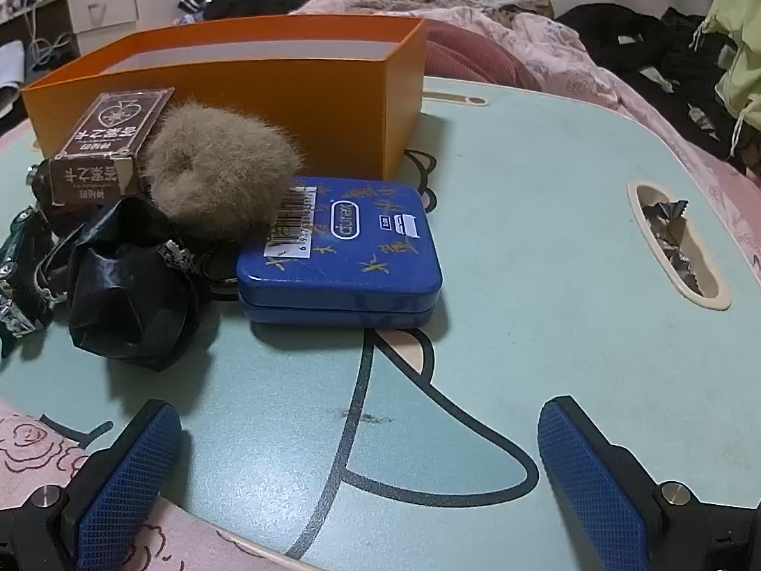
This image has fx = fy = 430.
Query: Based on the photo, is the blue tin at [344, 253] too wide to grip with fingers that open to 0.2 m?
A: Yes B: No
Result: B
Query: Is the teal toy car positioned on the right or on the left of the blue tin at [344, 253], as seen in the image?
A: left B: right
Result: A
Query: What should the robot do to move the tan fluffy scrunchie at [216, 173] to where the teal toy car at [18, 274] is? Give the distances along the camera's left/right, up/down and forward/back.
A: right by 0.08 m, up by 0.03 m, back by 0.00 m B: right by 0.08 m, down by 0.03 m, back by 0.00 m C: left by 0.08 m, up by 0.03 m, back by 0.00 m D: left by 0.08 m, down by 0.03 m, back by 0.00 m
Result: D
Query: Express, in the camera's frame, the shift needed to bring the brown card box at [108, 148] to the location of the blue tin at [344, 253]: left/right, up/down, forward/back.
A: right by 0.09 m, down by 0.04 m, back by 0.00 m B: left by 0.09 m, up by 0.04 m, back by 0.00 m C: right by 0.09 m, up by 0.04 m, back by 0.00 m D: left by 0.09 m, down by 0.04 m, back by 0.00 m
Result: A
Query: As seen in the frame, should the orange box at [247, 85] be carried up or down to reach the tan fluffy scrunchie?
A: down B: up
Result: A
